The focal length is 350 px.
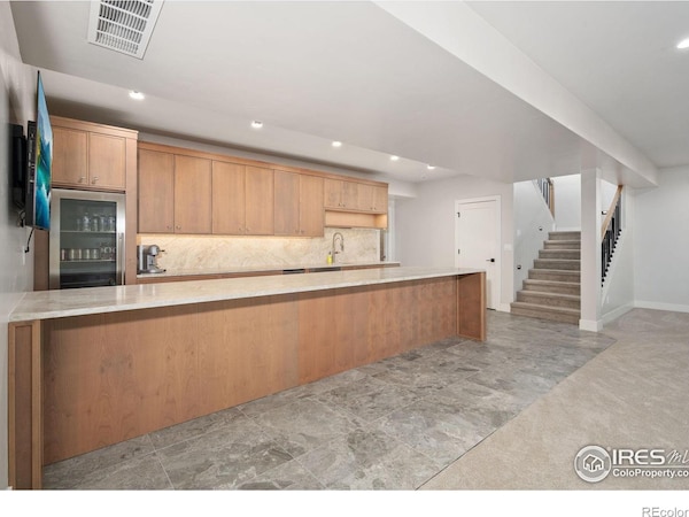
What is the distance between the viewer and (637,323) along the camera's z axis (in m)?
5.08

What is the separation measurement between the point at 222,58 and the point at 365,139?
1.73 metres

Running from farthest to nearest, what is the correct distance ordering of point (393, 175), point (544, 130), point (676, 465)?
point (393, 175)
point (544, 130)
point (676, 465)

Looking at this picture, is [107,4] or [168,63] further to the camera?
[168,63]

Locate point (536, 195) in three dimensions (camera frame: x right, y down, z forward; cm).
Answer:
(377, -122, 676)

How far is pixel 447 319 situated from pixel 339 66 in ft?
10.4

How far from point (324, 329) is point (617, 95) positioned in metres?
3.29

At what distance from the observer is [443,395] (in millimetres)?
2641

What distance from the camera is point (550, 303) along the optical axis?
5606mm

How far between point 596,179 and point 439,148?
8.30 ft

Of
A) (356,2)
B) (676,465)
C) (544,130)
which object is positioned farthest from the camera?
(544,130)

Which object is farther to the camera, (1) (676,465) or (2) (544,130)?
(2) (544,130)

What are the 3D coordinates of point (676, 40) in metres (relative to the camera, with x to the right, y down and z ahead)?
(2.19, -1.43, 2.26)

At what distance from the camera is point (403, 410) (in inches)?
94.5

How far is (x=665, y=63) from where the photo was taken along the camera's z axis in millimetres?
2529

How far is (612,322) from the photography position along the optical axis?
5.21 m

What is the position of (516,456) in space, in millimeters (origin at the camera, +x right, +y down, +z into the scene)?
(939, 1084, 1888)

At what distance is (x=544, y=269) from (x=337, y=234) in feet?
12.9

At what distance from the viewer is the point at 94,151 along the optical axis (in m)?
3.49

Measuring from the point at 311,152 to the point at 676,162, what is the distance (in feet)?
19.0

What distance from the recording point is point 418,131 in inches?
127

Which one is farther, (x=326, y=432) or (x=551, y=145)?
(x=551, y=145)

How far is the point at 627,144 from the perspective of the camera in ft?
14.3
